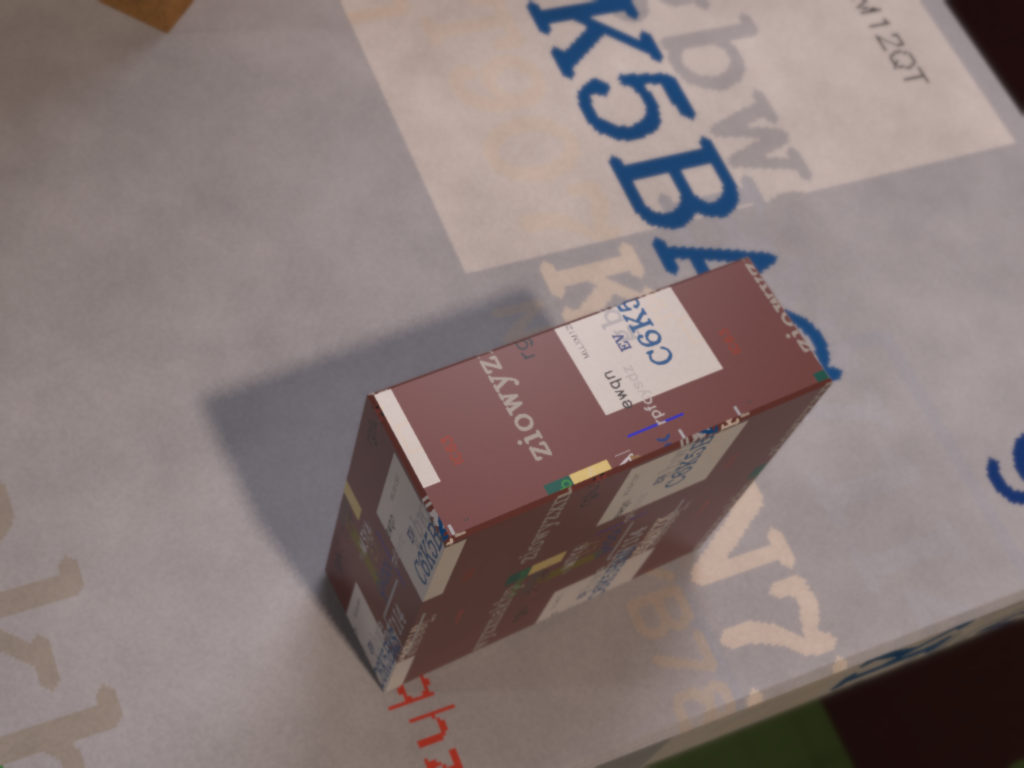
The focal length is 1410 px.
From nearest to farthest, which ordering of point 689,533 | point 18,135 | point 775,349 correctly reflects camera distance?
point 775,349 < point 689,533 < point 18,135

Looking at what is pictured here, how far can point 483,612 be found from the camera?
26.4cm

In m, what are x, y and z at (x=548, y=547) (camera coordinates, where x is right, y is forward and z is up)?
(0.006, 0.247, -0.029)

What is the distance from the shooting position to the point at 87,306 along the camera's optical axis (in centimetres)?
31.0

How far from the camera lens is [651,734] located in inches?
11.34

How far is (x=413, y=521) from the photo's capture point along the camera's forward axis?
0.227 metres

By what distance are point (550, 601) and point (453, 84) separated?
14.6 centimetres

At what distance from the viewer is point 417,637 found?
0.256m

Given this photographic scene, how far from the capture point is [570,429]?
9.08 inches

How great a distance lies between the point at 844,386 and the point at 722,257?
0.044 metres

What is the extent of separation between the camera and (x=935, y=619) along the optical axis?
0.314 meters

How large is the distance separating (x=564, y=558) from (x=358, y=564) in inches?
1.53

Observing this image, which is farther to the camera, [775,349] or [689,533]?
[689,533]

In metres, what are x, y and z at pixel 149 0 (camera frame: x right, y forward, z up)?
(-0.088, 0.345, 0.093)

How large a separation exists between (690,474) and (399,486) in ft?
0.184

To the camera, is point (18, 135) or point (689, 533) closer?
point (689, 533)

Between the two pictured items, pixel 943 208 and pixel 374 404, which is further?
pixel 943 208

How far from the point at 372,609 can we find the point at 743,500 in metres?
0.096

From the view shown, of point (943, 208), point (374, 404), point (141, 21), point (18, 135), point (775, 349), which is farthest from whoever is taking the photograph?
point (943, 208)

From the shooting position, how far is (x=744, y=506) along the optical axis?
31.9 centimetres

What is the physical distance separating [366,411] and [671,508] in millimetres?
68

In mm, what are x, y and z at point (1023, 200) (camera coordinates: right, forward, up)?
(139, 384, 50)

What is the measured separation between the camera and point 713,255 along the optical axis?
0.353 m
